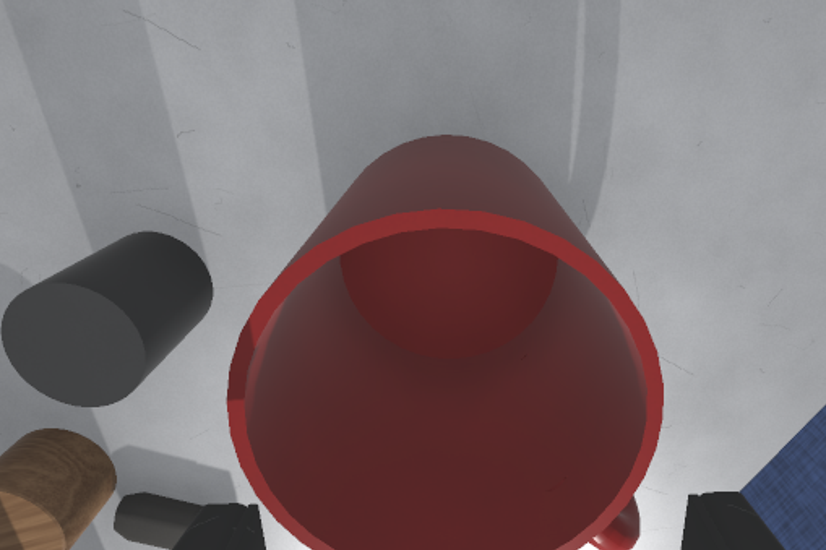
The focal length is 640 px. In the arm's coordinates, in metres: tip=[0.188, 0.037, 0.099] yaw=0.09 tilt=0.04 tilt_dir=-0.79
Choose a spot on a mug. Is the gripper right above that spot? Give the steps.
Mug: at (447, 378)
Going straight down, the gripper lands at: (462, 295)
Error right in the image ≈ -0.006 m
Error up in the image ≈ -0.024 m
Image right, in the arm's axes = (cos(yaw), sin(yaw)) = (cos(0.09), sin(0.09)) = (0.996, 0.090)
Image up, in the arm's axes = (-sin(yaw), cos(yaw)) = (-0.090, 0.996)
Move = error right · image right + error up · image up = -0.006 · (0.996, 0.090) + (-0.024) · (-0.090, 0.996) = (-0.004, -0.024) m
Target = tip + move = (0.188, 0.037) + (-0.004, -0.024) = (0.184, 0.013) m
Length of the move = √((-0.004)² + (-0.024)²) = 0.024 m
Lined up (within 0.02 m)? 0.024 ≥ 0.02, so no
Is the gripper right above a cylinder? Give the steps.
Cylinder: at (107, 318)
Going straight down, the gripper lands at: (462, 295)
Error right in the image ≈ -0.091 m
Error up in the image ≈ 0.013 m, after correcting for the viewing angle (in raw pixels, the point is below the landing spot)
Image right, in the arm's axes = (cos(yaw), sin(yaw)) = (cos(0.09), sin(0.09)) = (0.996, 0.090)
Image up, in the arm's axes = (-sin(yaw), cos(yaw)) = (-0.090, 0.996)
Move = error right · image right + error up · image up = -0.091 · (0.996, 0.090) + 0.013 · (-0.090, 0.996) = (-0.092, 0.005) m
Target = tip + move = (0.188, 0.037) + (-0.092, 0.005) = (0.096, 0.042) m
Length of the move = √((-0.092)² + 0.005²) = 0.092 m
Lined up (within 0.02 m)? 0.092 ≥ 0.02, so no
